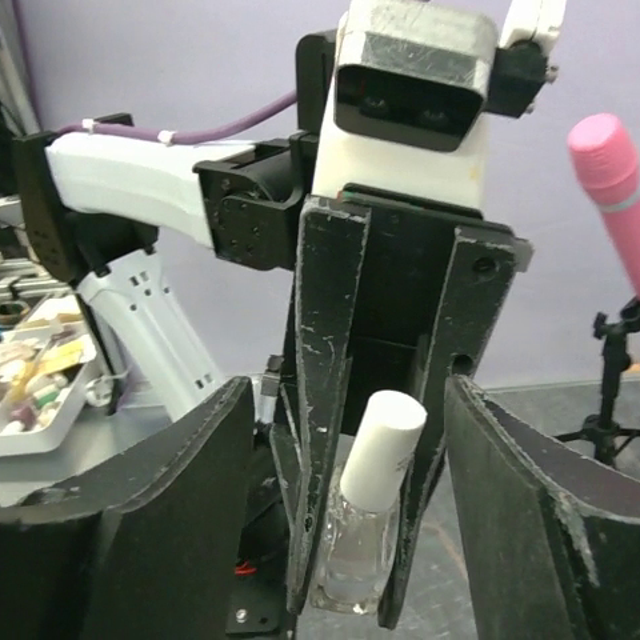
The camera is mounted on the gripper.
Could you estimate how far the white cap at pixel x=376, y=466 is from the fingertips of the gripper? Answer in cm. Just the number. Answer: 2.2
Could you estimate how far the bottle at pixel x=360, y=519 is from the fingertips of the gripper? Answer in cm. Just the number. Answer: 3.9
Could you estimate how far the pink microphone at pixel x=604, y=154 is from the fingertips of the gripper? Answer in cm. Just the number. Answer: 34.4
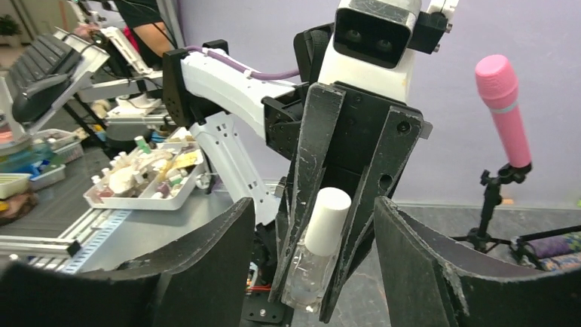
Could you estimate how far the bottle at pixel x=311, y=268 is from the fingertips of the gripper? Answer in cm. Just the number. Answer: 3.5
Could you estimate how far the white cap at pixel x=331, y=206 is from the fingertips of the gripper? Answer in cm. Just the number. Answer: 1.1
